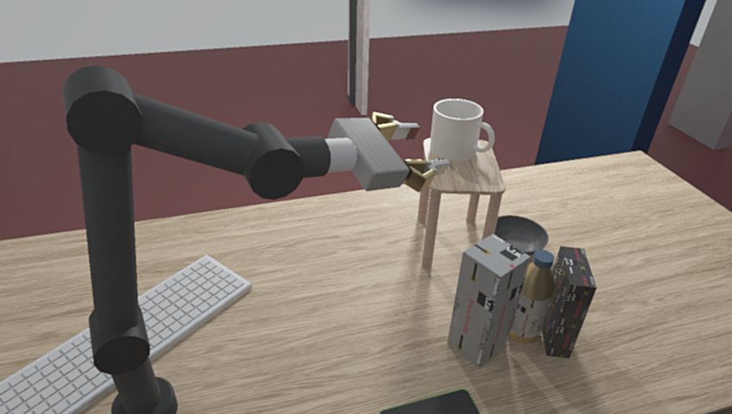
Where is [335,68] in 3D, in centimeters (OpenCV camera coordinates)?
(-26.9, -121.6, 453.9)

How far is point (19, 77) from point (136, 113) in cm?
463.5

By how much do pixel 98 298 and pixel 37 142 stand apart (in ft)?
10.86

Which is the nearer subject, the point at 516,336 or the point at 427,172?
the point at 427,172

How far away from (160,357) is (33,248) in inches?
16.72

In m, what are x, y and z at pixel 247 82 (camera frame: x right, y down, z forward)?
(-0.970, -1.020, 4.230)

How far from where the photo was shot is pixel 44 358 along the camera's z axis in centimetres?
79.7

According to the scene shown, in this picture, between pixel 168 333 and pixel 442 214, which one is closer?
pixel 168 333

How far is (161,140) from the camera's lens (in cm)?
50.9

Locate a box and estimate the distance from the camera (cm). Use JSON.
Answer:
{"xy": [568, 302], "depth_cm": 77.4}

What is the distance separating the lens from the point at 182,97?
394.5 centimetres

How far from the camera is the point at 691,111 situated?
3.58 meters

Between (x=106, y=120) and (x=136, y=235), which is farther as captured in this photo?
(x=136, y=235)

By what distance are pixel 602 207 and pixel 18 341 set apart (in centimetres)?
119.2

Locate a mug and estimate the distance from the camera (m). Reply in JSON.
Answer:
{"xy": [457, 132], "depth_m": 0.944}

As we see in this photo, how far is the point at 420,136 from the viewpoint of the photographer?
352.0cm

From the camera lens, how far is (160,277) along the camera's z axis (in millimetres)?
975

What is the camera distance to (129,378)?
2.166 ft

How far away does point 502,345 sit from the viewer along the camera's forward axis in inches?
33.12
